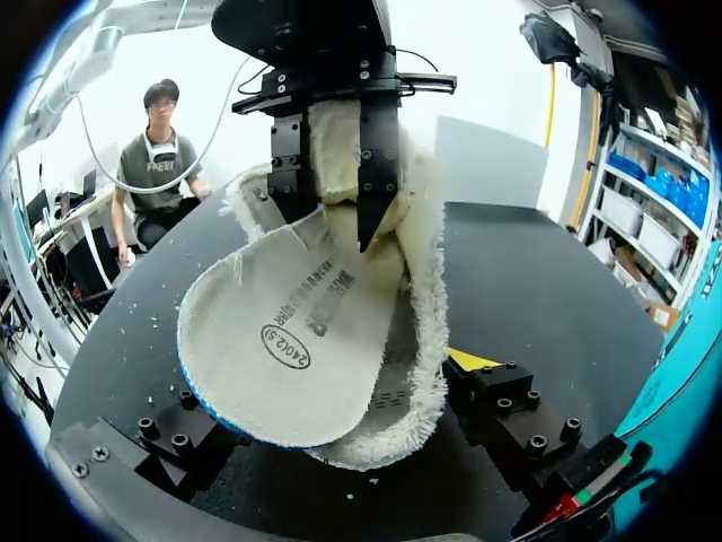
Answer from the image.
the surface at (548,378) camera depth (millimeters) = 109
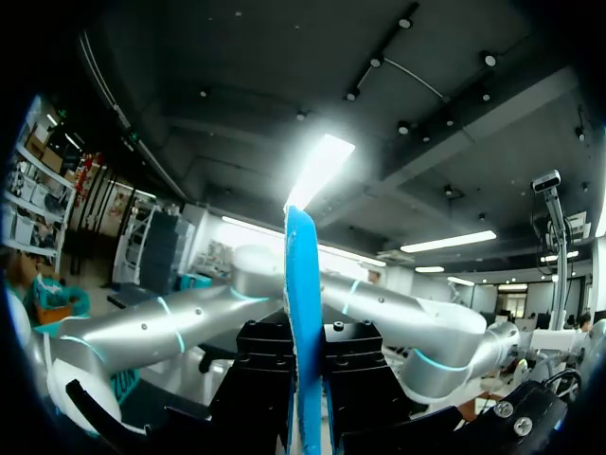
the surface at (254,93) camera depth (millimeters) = 1829
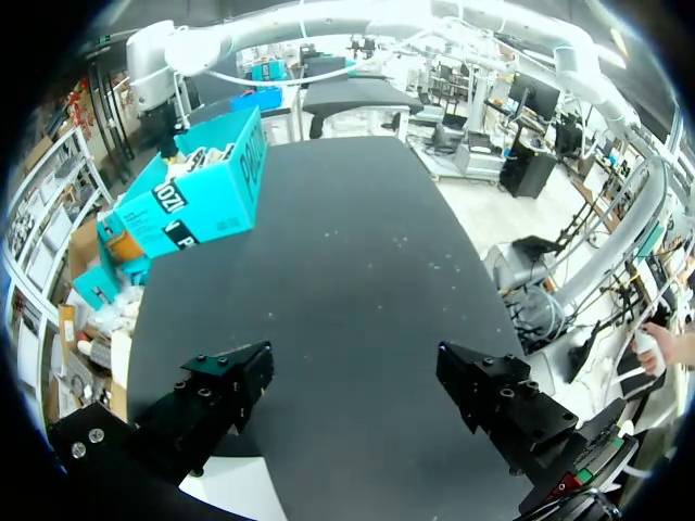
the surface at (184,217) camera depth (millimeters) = 330
